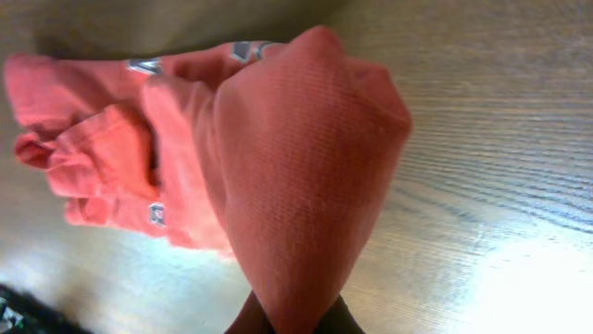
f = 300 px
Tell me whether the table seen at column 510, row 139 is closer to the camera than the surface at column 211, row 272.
yes
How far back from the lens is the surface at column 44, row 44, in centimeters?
32.0 cm
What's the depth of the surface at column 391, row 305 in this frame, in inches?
8.7 in
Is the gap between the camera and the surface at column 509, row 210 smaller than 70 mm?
no
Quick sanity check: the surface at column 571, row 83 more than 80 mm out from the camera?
yes
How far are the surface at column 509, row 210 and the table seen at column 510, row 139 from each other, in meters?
0.040 m
